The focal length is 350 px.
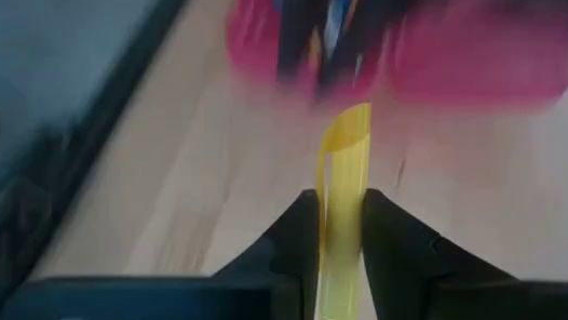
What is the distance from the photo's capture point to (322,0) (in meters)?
0.153

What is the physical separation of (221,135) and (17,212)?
135 mm

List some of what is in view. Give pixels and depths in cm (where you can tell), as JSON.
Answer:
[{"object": "box", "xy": [477, 57]}, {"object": "yellow pen", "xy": [341, 186], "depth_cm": 9.9}]

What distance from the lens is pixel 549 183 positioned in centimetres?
32.4

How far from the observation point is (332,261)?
101 mm

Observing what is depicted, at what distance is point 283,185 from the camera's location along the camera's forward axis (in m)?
0.273

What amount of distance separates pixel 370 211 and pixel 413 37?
324 mm

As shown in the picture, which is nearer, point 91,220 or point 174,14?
point 91,220

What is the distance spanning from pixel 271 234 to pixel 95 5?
0.312 metres

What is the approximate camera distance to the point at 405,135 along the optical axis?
31.4 centimetres

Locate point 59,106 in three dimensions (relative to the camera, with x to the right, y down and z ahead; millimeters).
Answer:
(-160, -38, 257)

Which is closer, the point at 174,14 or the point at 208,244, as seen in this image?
the point at 208,244

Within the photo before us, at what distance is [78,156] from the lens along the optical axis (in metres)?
0.241

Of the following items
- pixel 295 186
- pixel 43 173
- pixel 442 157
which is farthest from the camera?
pixel 442 157

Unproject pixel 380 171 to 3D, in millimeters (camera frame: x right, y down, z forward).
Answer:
(82, 10, 294)

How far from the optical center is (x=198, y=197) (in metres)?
0.257

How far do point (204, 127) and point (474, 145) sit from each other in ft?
0.815

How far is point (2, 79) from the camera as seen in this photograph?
262mm
